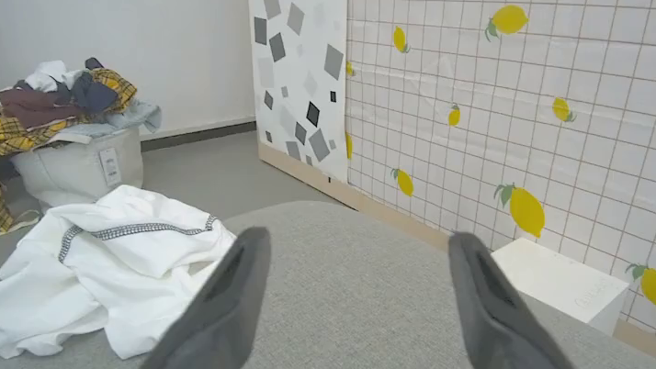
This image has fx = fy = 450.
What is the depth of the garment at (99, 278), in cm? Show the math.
Physical span ~ 17.0 cm
Endpoints: (30, 351), (175, 199)
Span in pixels = sqrt((175 - 30)**2 + (351 - 199)**2) = 210 px
Distance = focal length * physical span / span in pixels = 450 * 17.0 / 210 = 36.4 cm
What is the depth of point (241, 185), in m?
1.625
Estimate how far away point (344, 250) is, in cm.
47.7
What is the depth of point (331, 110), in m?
1.363
